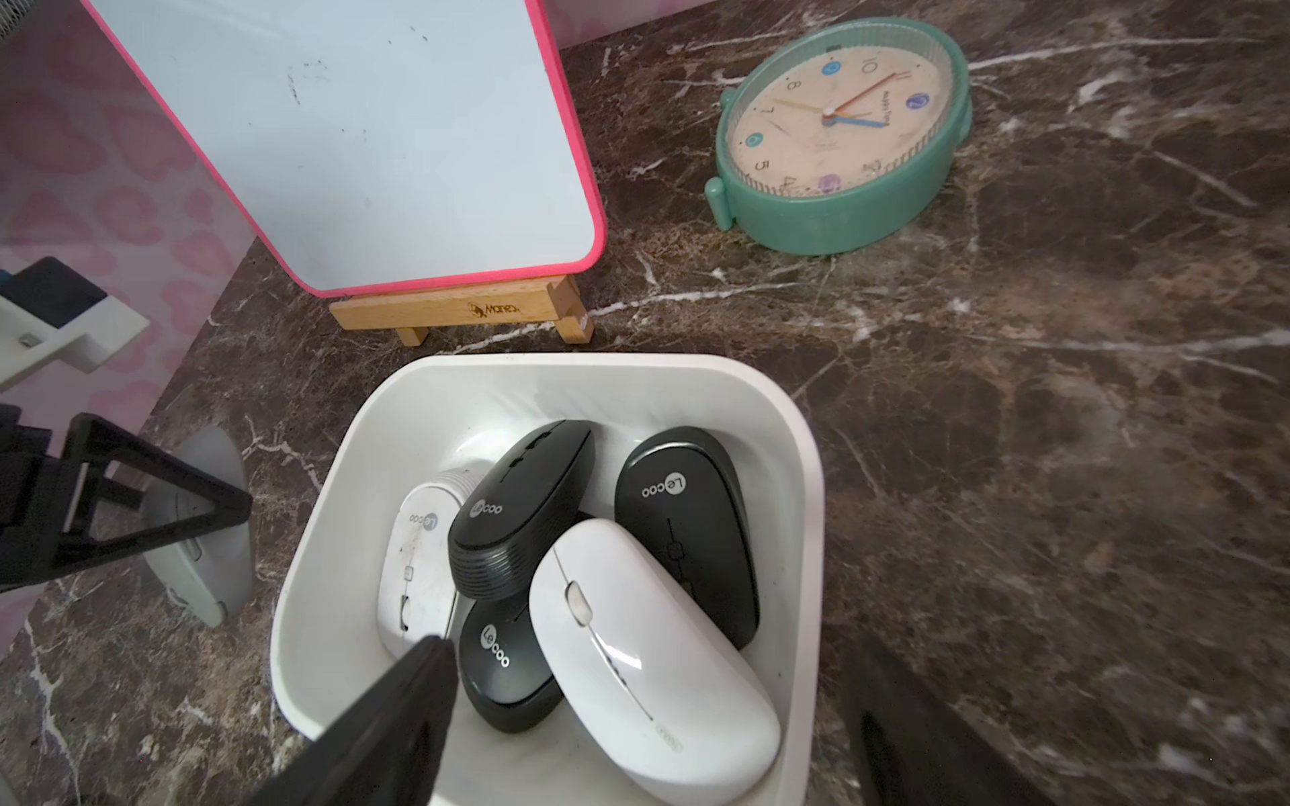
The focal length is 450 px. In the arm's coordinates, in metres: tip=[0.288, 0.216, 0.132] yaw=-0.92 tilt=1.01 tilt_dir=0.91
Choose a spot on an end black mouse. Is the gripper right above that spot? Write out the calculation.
End black mouse: at (521, 508)
Spot straight below the gripper: (727, 665)
Offset right in the image ≈ -0.086 m
Offset up in the image ≈ 0.058 m
Image right, in the arm's axes = (cos(yaw), sin(yaw)) = (cos(-0.92), sin(-0.92)) = (0.606, -0.796)
Image up, in the arm's axes = (-sin(yaw), cos(yaw)) = (0.796, 0.606)
Move = offset right * image right + offset up * image up = -0.086 * (0.606, -0.796) + 0.058 * (0.796, 0.606) = (-0.006, 0.104) m
Goal = tip + move = (0.288, 0.216) + (-0.006, 0.104) = (0.282, 0.320) m
Length of the move = sqrt((-0.006)^2 + 0.104^2) = 0.104 m
Lined up (within 0.02 m)? 0.104 >= 0.02, so no
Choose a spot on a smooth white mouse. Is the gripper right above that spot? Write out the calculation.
Smooth white mouse: at (665, 695)
Spot straight below the gripper: (727, 665)
Offset right in the image ≈ -0.021 m
Offset up in the image ≈ -0.009 m
Image right, in the arm's axes = (cos(yaw), sin(yaw)) = (cos(-0.92), sin(-0.92)) = (0.606, -0.796)
Image up, in the arm's axes = (-sin(yaw), cos(yaw)) = (0.796, 0.606)
Move = offset right * image right + offset up * image up = -0.021 * (0.606, -0.796) + (-0.009) * (0.796, 0.606) = (-0.020, 0.011) m
Goal = tip + move = (0.288, 0.216) + (-0.020, 0.011) = (0.268, 0.227) m
Length of the move = sqrt((-0.020)^2 + 0.011^2) = 0.023 m
Lined up (within 0.02 m)? 0.023 >= 0.02, so no
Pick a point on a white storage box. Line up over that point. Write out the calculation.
White storage box: at (454, 407)
Spot straight below the gripper: (727, 665)
Offset right in the image ≈ -0.154 m
Offset up in the image ≈ 0.126 m
Image right, in the arm's axes = (cos(yaw), sin(yaw)) = (cos(-0.92), sin(-0.92)) = (0.606, -0.796)
Image up, in the arm's axes = (-sin(yaw), cos(yaw)) = (0.796, 0.606)
Move = offset right * image right + offset up * image up = -0.154 * (0.606, -0.796) + 0.126 * (0.796, 0.606) = (0.007, 0.199) m
Goal = tip + move = (0.288, 0.216) + (0.007, 0.199) = (0.295, 0.415) m
Length of the move = sqrt(0.007^2 + 0.199^2) = 0.199 m
Lined up before the move (within 0.02 m)? 0.199 >= 0.02, so no
